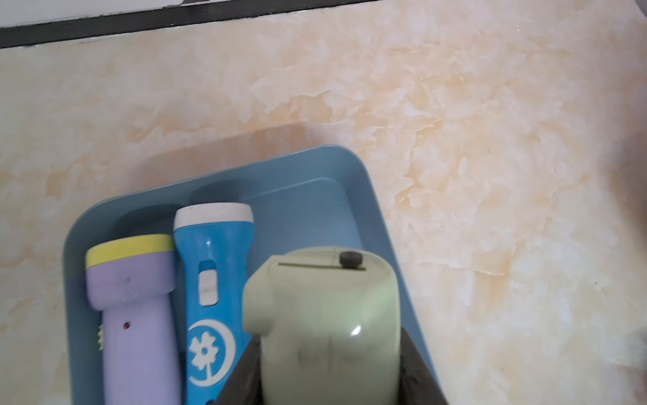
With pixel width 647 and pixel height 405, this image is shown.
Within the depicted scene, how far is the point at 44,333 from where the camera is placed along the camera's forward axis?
182 mm

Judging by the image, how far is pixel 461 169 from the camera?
242 mm

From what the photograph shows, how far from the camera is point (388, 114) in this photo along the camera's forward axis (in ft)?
0.807

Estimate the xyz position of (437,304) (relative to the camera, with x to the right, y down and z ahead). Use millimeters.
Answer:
(82, 69, 214)

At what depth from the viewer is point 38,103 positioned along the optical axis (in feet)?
0.710

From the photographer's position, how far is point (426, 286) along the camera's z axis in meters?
0.216

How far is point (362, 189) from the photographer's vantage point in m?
0.200

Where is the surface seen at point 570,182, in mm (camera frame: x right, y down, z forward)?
(216, -17, 252)

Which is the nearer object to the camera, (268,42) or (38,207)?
(38,207)

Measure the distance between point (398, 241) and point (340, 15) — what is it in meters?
0.204

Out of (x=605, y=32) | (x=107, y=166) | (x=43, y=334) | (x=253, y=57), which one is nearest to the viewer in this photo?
(x=43, y=334)

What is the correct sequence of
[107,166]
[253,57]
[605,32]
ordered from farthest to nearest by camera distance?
[605,32] > [253,57] > [107,166]

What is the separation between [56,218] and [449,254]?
0.929 ft

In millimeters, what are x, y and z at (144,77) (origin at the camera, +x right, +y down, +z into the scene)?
(-146, -96, 231)

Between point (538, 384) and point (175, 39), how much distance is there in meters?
0.379

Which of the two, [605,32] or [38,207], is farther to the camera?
[605,32]

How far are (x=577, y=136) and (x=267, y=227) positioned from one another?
0.291 m

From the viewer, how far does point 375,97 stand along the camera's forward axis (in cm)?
24.9

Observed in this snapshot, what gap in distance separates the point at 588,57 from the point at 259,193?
357mm

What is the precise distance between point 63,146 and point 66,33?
0.099m

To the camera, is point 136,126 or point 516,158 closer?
point 136,126

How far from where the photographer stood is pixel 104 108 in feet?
0.725

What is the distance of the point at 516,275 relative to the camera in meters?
0.227
